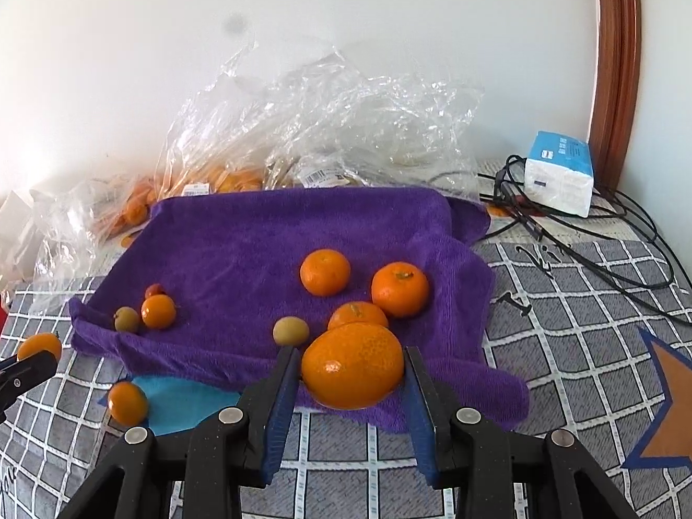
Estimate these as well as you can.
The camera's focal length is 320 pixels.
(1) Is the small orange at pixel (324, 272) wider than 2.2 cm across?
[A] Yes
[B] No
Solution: A
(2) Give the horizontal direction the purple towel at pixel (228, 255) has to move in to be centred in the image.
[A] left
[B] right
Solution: B
